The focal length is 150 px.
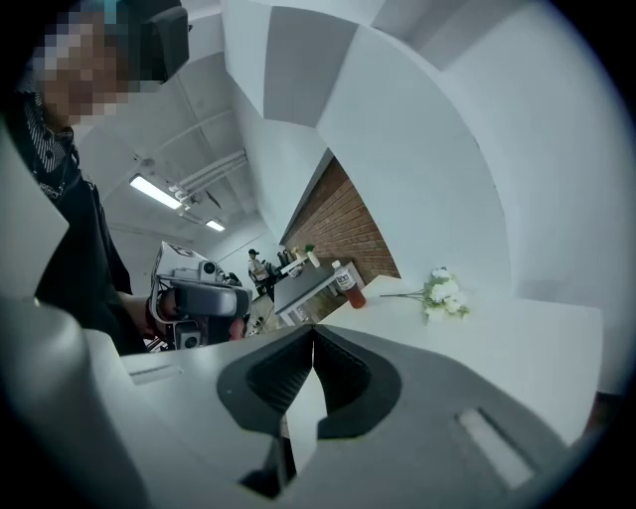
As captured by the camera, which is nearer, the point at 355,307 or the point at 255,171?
the point at 355,307

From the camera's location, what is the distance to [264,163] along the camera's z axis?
1519 millimetres

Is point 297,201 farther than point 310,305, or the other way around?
point 310,305

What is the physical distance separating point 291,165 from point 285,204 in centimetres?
70.6

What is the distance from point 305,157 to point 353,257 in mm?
885

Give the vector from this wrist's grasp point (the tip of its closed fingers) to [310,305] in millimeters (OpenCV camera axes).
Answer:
(-108, 929, 2575)

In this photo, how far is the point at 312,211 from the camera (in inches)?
58.93

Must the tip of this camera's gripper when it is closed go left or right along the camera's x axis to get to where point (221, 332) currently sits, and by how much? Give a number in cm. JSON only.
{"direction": "left", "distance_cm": 11.0}

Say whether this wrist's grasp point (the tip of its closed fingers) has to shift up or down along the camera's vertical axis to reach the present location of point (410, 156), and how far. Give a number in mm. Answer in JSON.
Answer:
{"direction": "up", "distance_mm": 283}

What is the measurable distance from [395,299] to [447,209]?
355 millimetres

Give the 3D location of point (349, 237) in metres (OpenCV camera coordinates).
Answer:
(0.262, -0.125, 1.188)

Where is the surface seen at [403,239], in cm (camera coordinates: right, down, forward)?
(29.6, -4.6, 46.7)

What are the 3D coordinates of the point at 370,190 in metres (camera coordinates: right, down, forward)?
(0.183, -0.214, 0.478)

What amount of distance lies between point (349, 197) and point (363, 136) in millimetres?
529

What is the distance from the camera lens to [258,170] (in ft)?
6.302

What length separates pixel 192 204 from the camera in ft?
7.637

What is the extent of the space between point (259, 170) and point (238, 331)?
224.5 centimetres

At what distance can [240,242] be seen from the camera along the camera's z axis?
4678mm

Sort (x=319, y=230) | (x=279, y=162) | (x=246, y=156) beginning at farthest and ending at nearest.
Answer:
1. (x=246, y=156)
2. (x=319, y=230)
3. (x=279, y=162)

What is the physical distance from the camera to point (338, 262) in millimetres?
574

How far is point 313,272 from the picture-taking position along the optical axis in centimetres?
160.9

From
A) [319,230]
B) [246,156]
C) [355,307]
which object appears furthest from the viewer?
[246,156]

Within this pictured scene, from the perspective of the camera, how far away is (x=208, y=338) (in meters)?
0.151

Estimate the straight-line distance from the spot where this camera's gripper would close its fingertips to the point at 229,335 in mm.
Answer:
120

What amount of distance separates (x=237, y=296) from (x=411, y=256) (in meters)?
0.535

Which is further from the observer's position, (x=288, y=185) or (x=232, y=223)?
(x=232, y=223)

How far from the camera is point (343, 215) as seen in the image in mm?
1075
